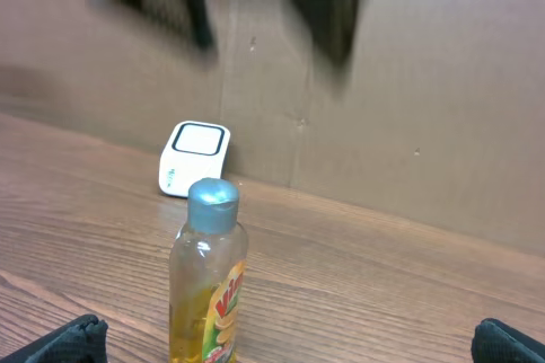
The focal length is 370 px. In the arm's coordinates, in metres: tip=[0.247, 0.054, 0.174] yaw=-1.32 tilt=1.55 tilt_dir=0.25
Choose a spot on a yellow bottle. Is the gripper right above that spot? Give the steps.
Yellow bottle: pixel (212, 240)
Where the gripper would land: below the image
Gap right in the image: about -0.044 m
Gap up in the image: about 0.120 m
Image right, in the arm's axes = (cos(yaw), sin(yaw)) = (cos(-1.32), sin(-1.32)) = (0.248, -0.969)
Image up, in the arm's axes = (-sin(yaw), cos(yaw)) = (0.969, 0.248)
Move = gap right * image right + gap up * image up = -0.044 * (0.248, -0.969) + 0.120 * (0.969, 0.248) = (0.105, 0.072) m
Goal = tip + move = (0.247, 0.054) + (0.105, 0.072) = (0.352, 0.126) m
Length of the move = sqrt(0.105^2 + 0.072^2) = 0.127 m
Lined up (within 0.02 m)? 0.127 >= 0.02, so no
